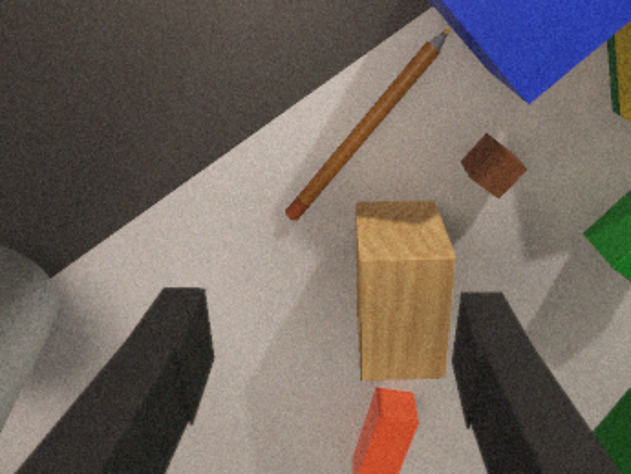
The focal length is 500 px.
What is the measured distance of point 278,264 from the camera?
25.4 cm

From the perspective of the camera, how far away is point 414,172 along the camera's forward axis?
0.225 meters

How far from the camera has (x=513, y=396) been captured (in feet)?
0.319

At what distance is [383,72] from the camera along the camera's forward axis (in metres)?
0.201

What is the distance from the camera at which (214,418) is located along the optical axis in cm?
31.2

